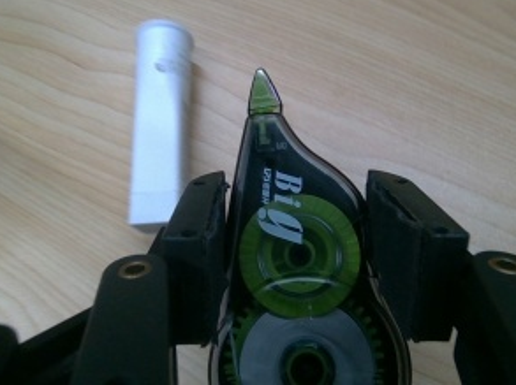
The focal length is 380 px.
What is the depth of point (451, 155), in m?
0.168
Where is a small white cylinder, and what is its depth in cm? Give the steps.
Pixel: (164, 37)
Opposite edges: (134, 122), (183, 124)
Apparent span = √((183 - 134)² + (124 - 122)²) = 49 px
Actual span ≈ 1.9 cm
Distance = focal length · actual span / apparent span = 380 · 1.9 / 49 = 14.7 cm
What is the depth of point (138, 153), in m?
0.147
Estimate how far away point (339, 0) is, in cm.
20.2
